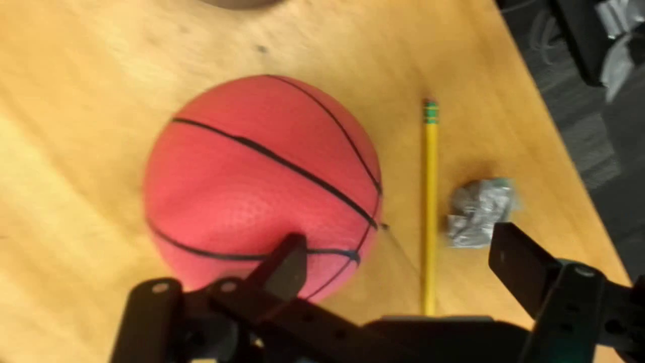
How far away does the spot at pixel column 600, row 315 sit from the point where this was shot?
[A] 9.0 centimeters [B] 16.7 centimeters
A
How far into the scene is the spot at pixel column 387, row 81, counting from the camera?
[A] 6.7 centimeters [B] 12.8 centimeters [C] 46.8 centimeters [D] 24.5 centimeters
D
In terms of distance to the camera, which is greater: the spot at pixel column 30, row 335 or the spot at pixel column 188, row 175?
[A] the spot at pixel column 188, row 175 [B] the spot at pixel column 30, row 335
B
